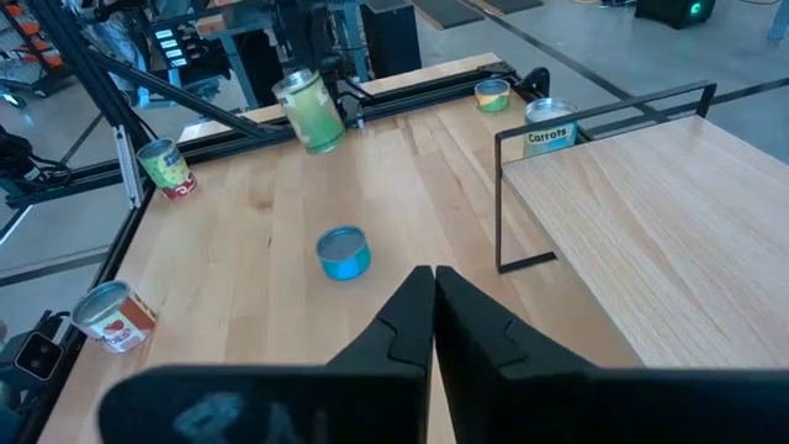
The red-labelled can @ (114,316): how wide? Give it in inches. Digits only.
3.2

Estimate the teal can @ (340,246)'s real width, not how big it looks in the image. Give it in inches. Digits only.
2.3

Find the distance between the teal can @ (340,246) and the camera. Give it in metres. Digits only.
0.503

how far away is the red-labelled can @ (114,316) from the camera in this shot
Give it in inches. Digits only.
17.4

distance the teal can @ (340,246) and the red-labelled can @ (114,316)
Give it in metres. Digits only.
0.264

